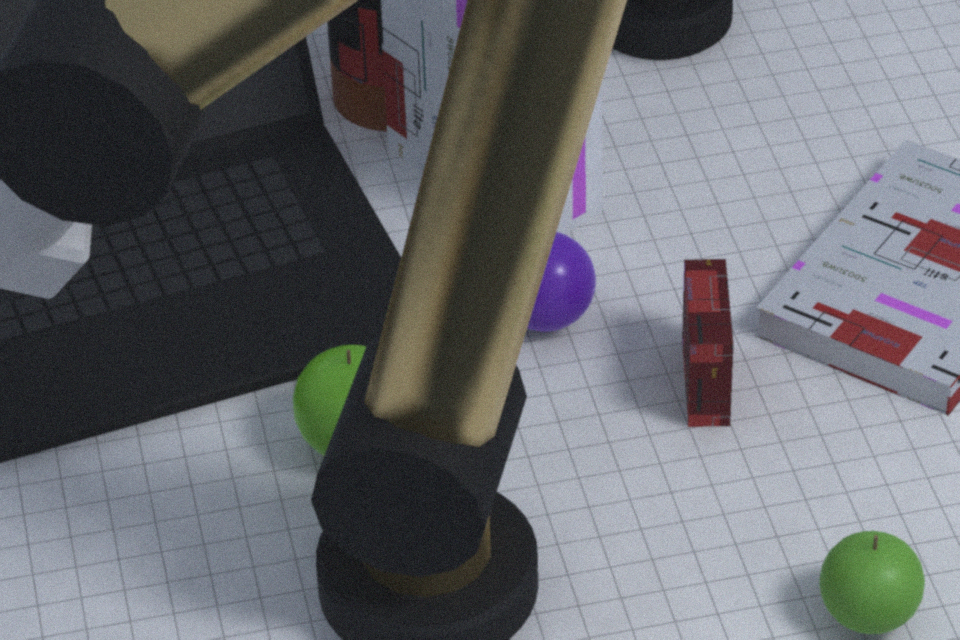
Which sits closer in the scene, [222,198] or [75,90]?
[75,90]

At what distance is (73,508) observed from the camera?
6.122ft

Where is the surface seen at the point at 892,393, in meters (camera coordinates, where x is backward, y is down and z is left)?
(-1.924, 0.047, -0.263)

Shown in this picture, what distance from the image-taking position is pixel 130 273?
2.011 metres

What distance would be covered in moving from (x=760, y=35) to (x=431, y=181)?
70.2 cm

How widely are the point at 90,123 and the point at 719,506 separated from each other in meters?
0.572

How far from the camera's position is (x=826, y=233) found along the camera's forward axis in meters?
2.004

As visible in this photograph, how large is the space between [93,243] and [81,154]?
1.934 ft

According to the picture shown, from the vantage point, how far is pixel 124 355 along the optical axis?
1952 mm

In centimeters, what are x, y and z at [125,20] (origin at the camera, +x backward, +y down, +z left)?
(-144.0, -14.3, 16.9)

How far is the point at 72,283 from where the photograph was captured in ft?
6.583

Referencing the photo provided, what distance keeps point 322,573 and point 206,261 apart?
1.057ft

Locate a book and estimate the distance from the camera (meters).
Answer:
[883, 284], 1.964 meters

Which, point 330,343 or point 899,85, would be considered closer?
point 330,343

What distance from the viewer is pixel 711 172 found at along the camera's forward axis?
209.5cm

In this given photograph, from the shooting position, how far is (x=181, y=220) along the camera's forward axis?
2.051 metres

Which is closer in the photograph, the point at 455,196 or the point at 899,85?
the point at 455,196

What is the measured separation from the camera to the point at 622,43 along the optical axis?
86.17 inches
